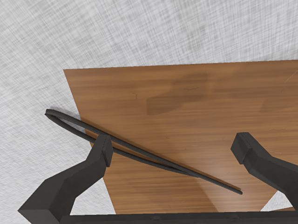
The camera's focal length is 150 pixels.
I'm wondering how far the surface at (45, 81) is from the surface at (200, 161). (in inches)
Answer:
about 8 in
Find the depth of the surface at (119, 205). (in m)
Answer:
about 0.26 m
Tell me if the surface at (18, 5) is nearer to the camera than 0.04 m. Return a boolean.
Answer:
false
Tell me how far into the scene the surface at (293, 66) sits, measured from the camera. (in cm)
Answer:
about 12 cm
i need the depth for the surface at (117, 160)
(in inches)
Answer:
about 7 in
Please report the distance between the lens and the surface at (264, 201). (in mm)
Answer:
about 257 mm
